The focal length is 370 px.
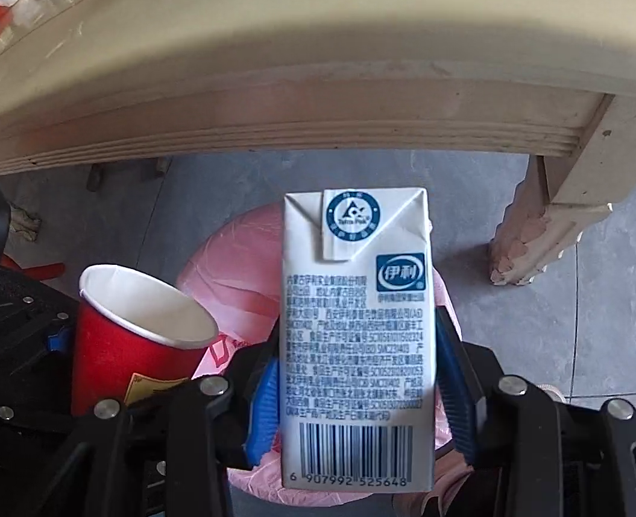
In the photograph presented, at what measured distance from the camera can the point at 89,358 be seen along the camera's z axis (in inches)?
5.34

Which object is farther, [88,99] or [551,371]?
[551,371]

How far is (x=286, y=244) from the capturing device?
10.0cm

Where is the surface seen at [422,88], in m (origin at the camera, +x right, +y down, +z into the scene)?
(0.049, -0.080, 0.157)

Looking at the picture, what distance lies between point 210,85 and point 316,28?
64 millimetres

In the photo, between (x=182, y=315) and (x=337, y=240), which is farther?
(x=182, y=315)

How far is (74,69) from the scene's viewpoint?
170 millimetres

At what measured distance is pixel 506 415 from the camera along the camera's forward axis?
0.067 meters

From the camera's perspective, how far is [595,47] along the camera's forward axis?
94 millimetres

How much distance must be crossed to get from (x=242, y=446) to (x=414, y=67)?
144 mm

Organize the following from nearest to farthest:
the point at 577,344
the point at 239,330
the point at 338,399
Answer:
1. the point at 338,399
2. the point at 239,330
3. the point at 577,344

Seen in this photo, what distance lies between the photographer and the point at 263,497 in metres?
0.254

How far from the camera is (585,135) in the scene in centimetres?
16.2

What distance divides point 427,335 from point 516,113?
14.5cm

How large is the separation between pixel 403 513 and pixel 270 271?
0.343 metres

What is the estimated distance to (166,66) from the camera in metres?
0.151

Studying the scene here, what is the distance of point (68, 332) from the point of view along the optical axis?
0.534 feet

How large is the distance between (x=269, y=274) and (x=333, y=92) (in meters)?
0.259

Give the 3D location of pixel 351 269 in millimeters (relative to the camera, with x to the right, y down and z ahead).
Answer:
(9, 3, 94)

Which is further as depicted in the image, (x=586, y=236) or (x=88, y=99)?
(x=586, y=236)

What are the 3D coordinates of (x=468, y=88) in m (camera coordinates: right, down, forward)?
(0.069, -0.079, 0.150)

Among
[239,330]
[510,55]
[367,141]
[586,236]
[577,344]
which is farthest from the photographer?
[586,236]
